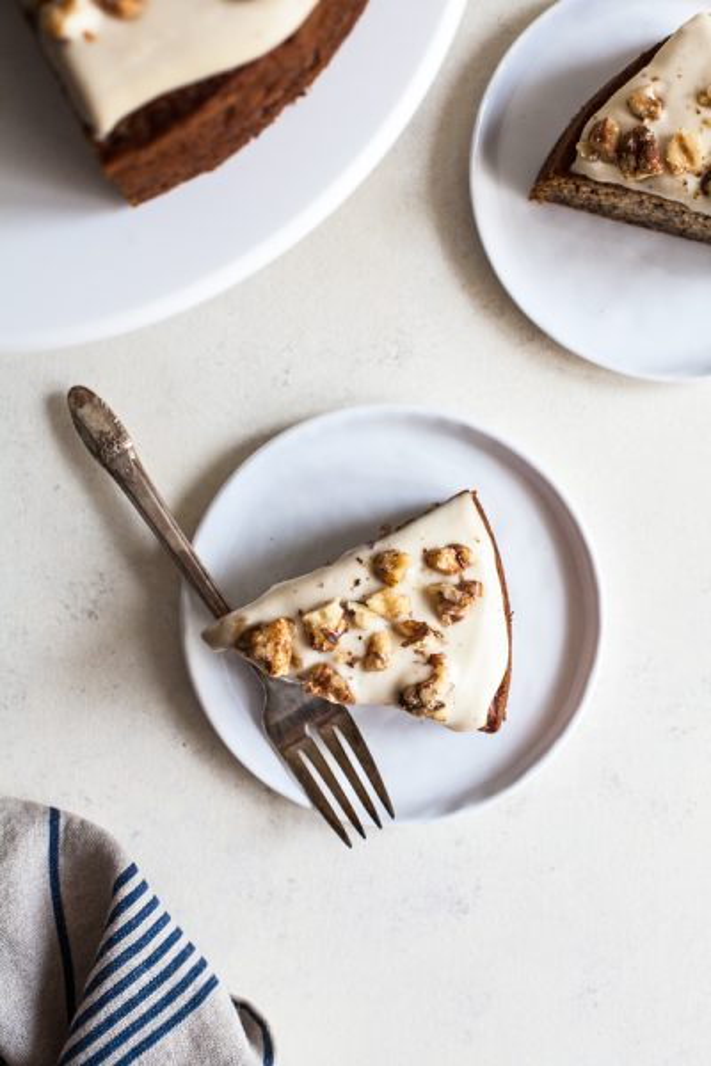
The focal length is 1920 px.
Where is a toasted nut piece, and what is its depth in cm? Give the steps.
Pixel: (429, 693)
Endpoints: (418, 716), (443, 656)
Span in pixels = √((443 − 418)² + (716 − 656)²) = 65 px
Real span ≈ 2.0 cm
Depth = focal length × real span / span in pixels = 1920 × 2.0 / 65 = 59.1 cm
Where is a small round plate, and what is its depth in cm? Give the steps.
Pixel: (349, 510)
Endpoints: (253, 457), (562, 731)
Span in pixels = √((562 − 253)² + (731 − 457)²) = 413 px
Real span ≈ 13.7 cm
Depth = focal length × real span / span in pixels = 1920 × 13.7 / 413 = 63.7 cm
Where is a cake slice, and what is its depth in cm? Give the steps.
Pixel: (393, 624)
Endpoints: (208, 642), (507, 610)
Span in pixels = √((507 − 208)² + (642 − 610)²) = 301 px
Real span ≈ 9.4 cm
Depth = focal length × real span / span in pixels = 1920 × 9.4 / 301 = 60.0 cm
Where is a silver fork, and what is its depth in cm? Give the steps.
Pixel: (278, 695)
Endpoints: (71, 389), (377, 827)
Span in pixels = √((377 − 71)² + (827 − 389)²) = 534 px
Real span ≈ 17.3 cm
Depth = focal length × real span / span in pixels = 1920 × 17.3 / 534 = 62.2 cm
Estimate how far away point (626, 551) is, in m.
0.651
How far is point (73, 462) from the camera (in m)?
0.634
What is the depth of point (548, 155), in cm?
62.8
